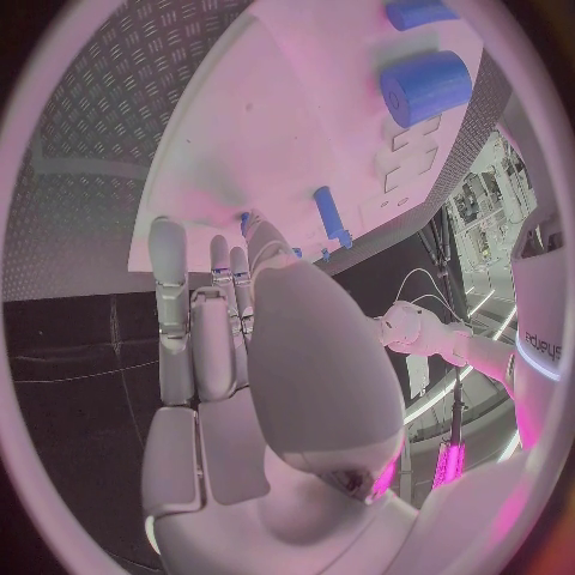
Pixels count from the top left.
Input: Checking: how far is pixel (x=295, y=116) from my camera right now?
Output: 3.2 in
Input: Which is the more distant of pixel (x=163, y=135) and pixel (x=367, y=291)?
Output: Pixel (x=367, y=291)
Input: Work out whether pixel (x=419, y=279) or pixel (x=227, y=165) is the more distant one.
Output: Pixel (x=419, y=279)
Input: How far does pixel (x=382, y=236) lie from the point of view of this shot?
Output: 16.8 in
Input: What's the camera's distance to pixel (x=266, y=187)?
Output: 5.2 in
